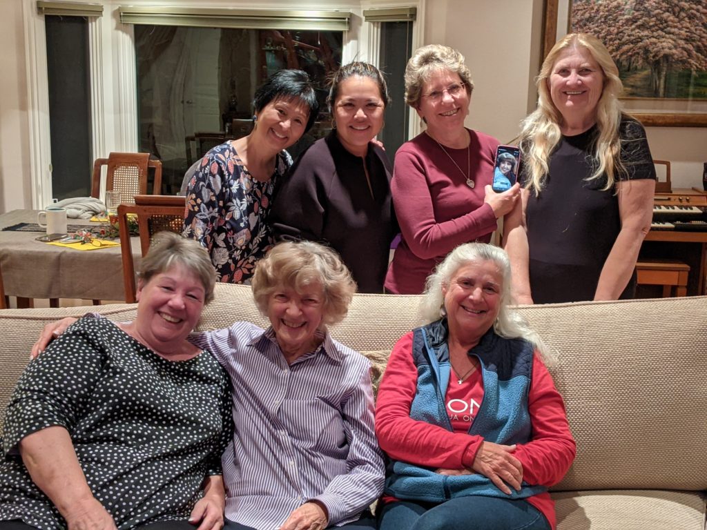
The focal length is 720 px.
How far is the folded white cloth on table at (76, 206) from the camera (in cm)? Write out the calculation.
Edges: (46, 208), (105, 205)
Real span ~ 34.6 cm
Span in pixels = sqrt((105 - 46)**2 + (208 - 205)**2) = 59 px
Depth = focal length * real span / span in pixels = 720 * 34.6 / 59 = 422.2 cm
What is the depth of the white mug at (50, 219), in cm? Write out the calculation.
Edges: (36, 221), (67, 221)
Real span ~ 14.8 cm
Span in pixels = 67 - 36 = 31 px
Depth = focal length * real span / span in pixels = 720 * 14.8 / 31 = 343.7 cm
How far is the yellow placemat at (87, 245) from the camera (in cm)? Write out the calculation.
Edges: (50, 244), (115, 241)
Real span ~ 30.4 cm
Span in pixels = sqrt((115 - 50)**2 + (244 - 241)**2) = 65 px
Depth = focal length * real span / span in pixels = 720 * 30.4 / 65 = 336.7 cm
